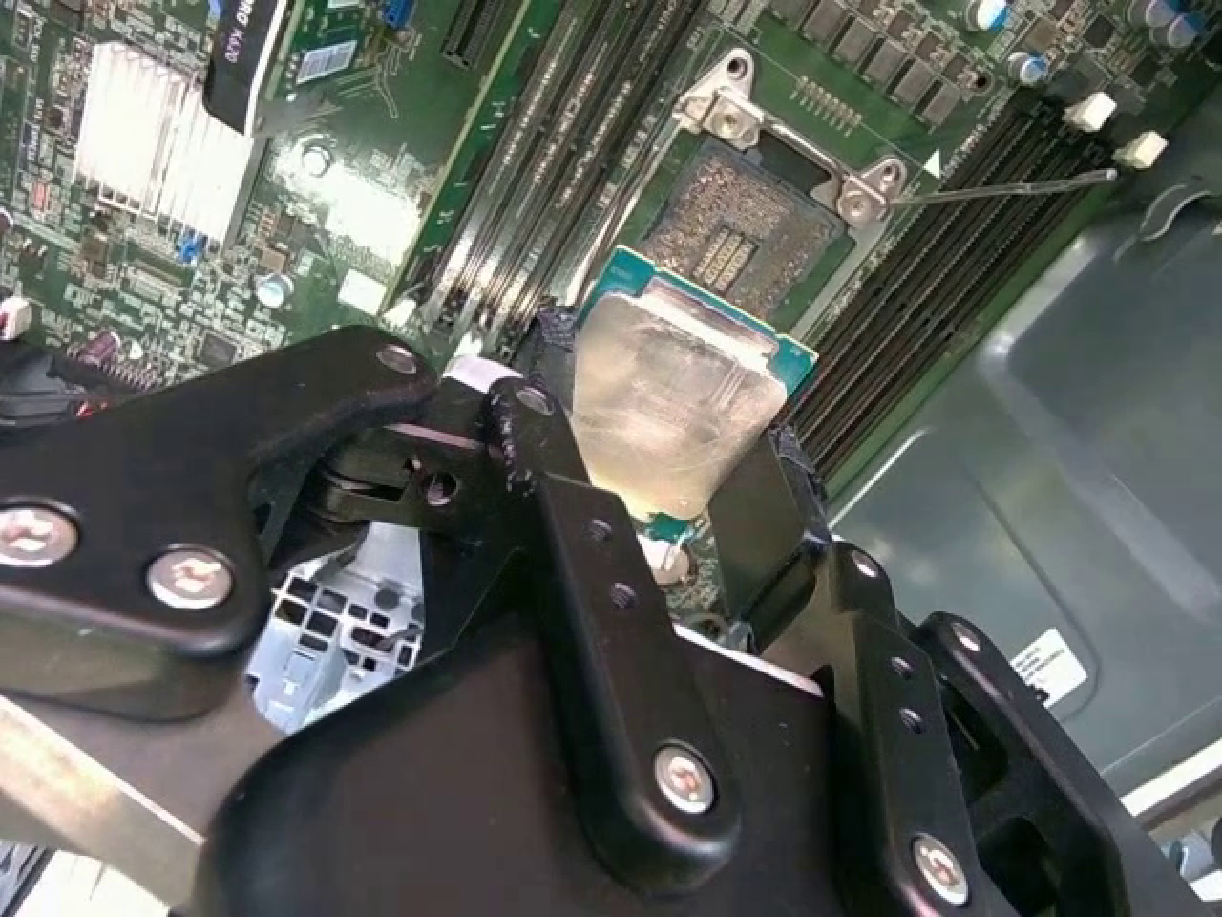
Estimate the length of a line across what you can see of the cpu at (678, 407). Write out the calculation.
Physical size: about 4.0 cm
Edges: (573, 349), (747, 445)
Size in the image = sqrt((747 - 573)^2 + (445 - 349)^2) = 199 px
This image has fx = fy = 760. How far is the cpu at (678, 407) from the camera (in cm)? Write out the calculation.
Distance = focal length * physical size / size in the image = 760 * 4.0 / 199 = 15.3 cm
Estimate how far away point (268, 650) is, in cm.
28.8
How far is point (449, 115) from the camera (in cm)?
21.6
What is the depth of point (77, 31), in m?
0.20
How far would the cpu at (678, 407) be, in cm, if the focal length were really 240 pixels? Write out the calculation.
Distance = focal length * physical size / size in the image = 240 * 4.0 / 199 = 4.8 cm
